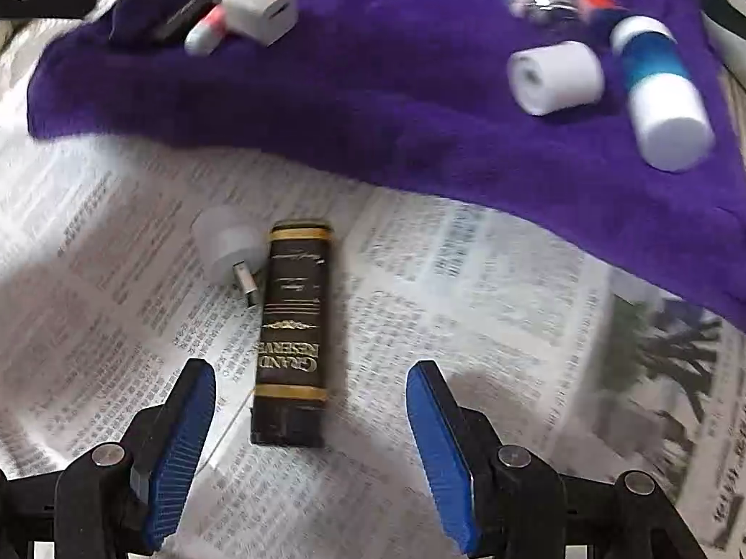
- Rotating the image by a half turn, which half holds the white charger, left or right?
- right
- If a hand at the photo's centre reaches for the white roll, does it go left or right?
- right
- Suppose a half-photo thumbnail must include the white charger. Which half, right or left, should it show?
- left
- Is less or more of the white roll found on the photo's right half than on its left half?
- more
